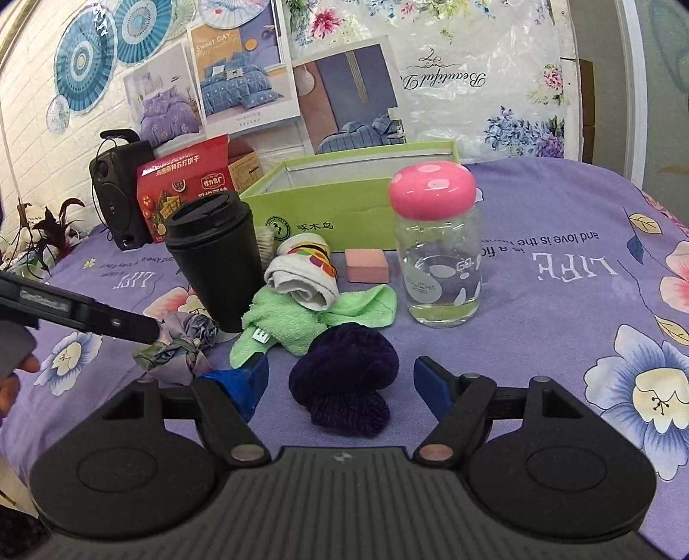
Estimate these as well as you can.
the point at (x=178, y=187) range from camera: 50.4 centimeters
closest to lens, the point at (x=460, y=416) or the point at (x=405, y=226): The point at (x=460, y=416)
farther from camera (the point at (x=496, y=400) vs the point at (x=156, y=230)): The point at (x=156, y=230)
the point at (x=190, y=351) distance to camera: 23.8 centimeters
